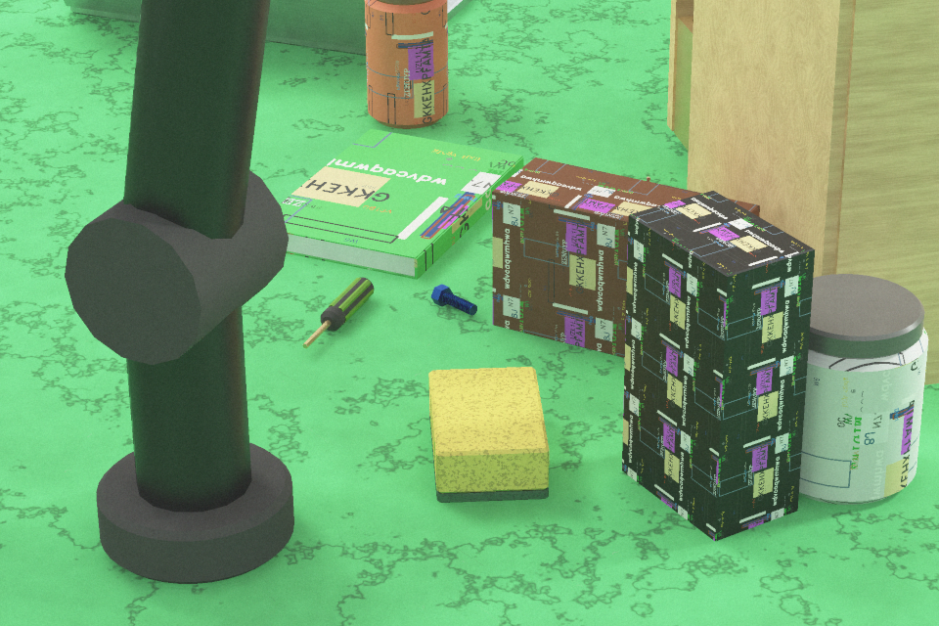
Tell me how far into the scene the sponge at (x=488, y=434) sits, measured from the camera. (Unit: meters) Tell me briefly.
The depth of the sponge at (x=488, y=434) is 1.44 m.
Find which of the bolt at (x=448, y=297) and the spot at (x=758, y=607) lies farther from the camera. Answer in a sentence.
Comparing how far the bolt at (x=448, y=297) and the spot at (x=758, y=607) are from the camera, the farther is the bolt at (x=448, y=297).
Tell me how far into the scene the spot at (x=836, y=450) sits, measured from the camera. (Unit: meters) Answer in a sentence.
The camera sees the spot at (x=836, y=450) at a depth of 1.41 m.
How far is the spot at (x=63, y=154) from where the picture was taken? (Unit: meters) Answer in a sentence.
From the viewpoint of this photo, the spot at (x=63, y=154) is 1.89 m away.
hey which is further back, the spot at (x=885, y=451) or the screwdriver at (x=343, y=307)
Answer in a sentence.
Between the screwdriver at (x=343, y=307) and the spot at (x=885, y=451), the one that lies farther from the camera is the screwdriver at (x=343, y=307).
